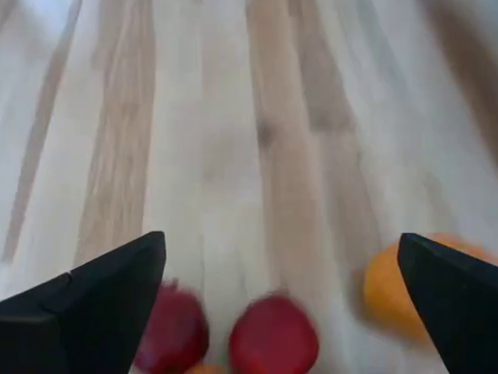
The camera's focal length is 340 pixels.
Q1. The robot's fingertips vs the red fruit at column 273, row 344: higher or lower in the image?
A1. higher

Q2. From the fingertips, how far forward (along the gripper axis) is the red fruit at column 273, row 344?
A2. 34mm

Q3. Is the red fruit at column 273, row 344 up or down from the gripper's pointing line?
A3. down

